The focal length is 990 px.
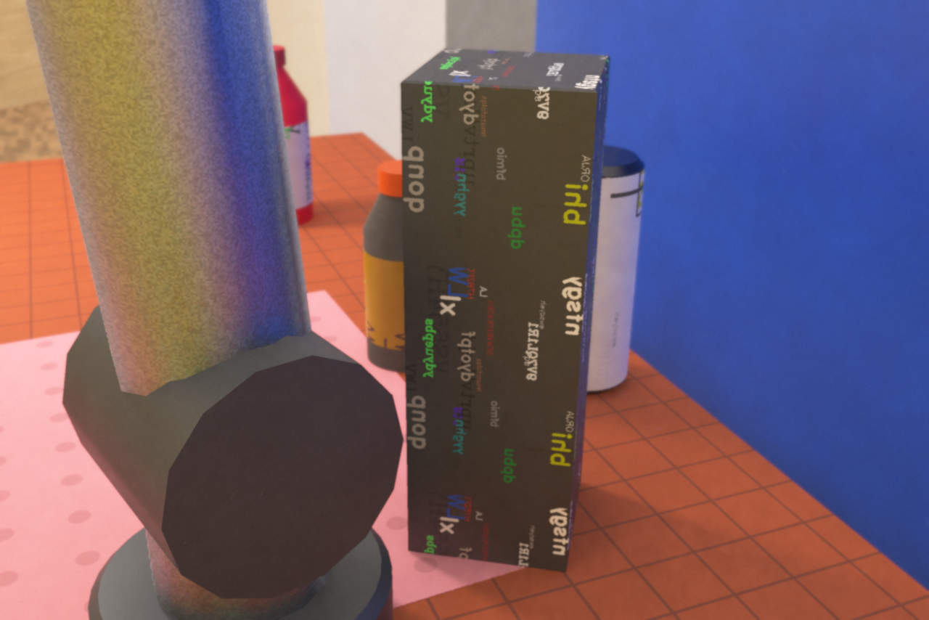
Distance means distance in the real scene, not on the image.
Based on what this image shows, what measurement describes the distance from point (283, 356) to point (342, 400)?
0.084ft

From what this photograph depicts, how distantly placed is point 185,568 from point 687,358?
2.379ft

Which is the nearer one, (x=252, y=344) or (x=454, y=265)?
(x=252, y=344)

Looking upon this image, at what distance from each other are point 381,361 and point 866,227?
37.2cm

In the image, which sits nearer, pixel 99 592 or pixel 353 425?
pixel 353 425

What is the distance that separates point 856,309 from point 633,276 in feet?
0.898

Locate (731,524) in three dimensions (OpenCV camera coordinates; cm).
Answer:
(12.3, 9.9, 45.5)

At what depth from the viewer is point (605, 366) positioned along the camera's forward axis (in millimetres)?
555

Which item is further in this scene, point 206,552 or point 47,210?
point 47,210

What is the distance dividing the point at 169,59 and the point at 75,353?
0.429 feet

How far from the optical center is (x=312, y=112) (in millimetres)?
1484

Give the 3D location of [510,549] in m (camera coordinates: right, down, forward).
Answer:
(0.020, 0.102, 0.422)

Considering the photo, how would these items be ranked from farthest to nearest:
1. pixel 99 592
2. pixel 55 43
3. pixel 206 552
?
pixel 99 592
pixel 206 552
pixel 55 43

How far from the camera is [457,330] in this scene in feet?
1.263

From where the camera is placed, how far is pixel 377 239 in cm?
55.7

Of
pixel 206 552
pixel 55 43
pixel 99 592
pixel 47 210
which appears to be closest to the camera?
pixel 55 43

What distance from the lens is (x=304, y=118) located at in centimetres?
79.8

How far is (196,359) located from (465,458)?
0.480ft

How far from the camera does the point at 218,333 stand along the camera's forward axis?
0.293m

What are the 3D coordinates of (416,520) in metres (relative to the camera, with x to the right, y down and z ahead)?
(-0.020, 0.091, 0.426)

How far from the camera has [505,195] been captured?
35.9cm

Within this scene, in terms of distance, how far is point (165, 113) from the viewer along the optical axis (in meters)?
0.262

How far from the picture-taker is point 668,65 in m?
0.913
